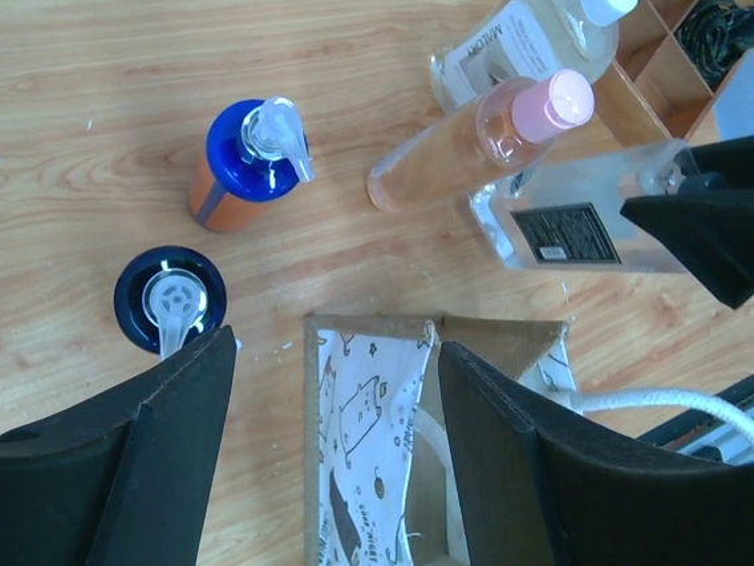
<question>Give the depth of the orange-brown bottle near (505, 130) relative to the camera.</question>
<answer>Roughly 11.6 inches from the viewpoint.</answer>
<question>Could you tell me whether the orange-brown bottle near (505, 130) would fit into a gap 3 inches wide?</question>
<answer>yes</answer>
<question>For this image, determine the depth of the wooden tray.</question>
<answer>Its depth is about 22.1 inches.</answer>
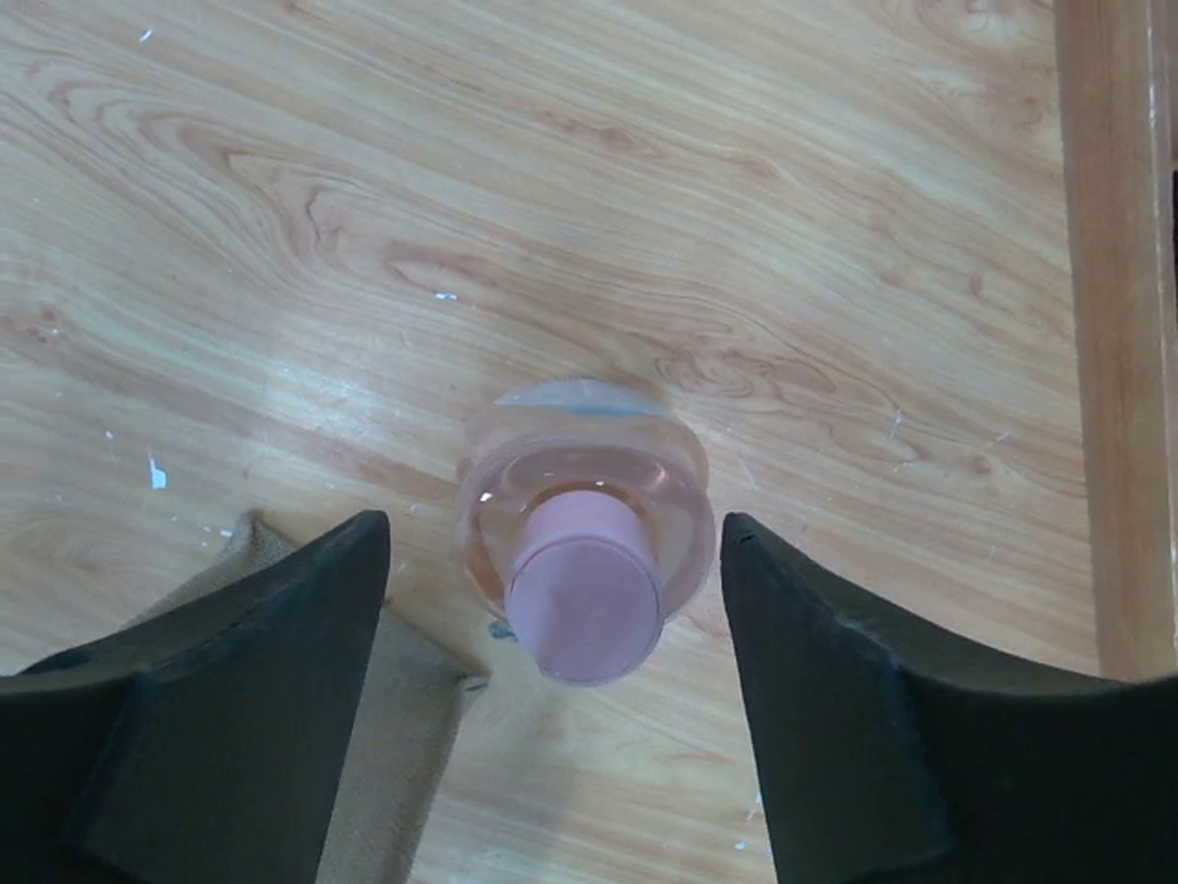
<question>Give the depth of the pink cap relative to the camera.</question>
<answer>Roughly 5.0 inches from the viewpoint.</answer>
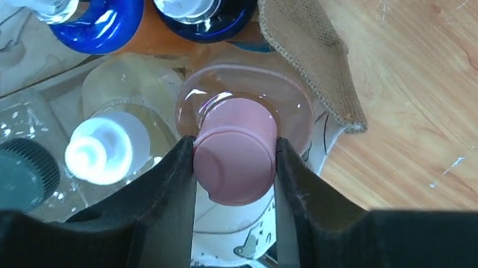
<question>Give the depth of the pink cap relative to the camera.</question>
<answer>Roughly 4.8 inches from the viewpoint.</answer>
